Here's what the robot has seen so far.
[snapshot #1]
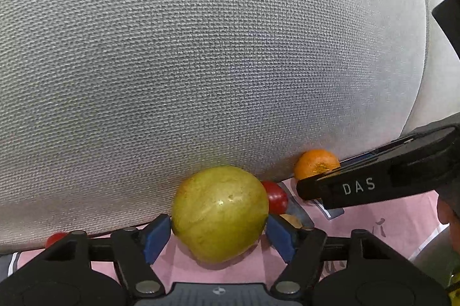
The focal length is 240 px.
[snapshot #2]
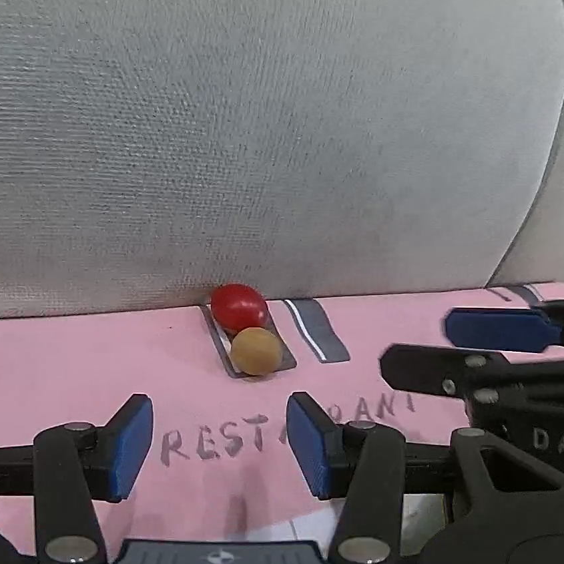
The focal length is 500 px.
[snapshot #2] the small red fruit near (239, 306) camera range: 11.2 inches
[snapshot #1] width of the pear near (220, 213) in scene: 2.6 inches
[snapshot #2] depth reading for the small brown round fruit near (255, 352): 10.5 inches
